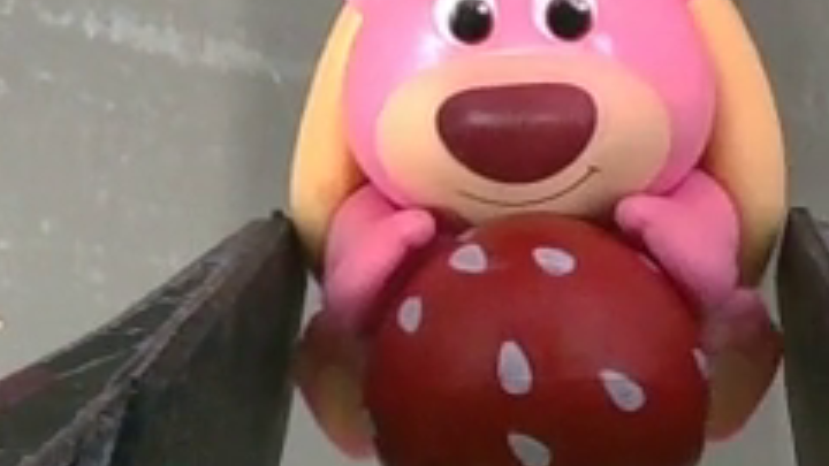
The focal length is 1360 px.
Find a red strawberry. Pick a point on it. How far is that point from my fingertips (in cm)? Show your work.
Where the fingertips would meet: at (542, 250), depth ≈ 14.9 cm
Red strawberry: at (533, 381), depth ≈ 11.7 cm
Forward = object depth − fingertip depth = 11.7 − 14.9 = -3.2 cm
Right of the fingertips ≈ 0.0 cm
Down from the fingertips ≈ 0.7 cm
Total distance = √(forward² + right² + down²) = √((-3.2)² + 0.0² + 0.7²) = 3.3 cm
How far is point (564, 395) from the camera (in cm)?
11.7
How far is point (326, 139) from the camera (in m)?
0.14
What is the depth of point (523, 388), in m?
0.12
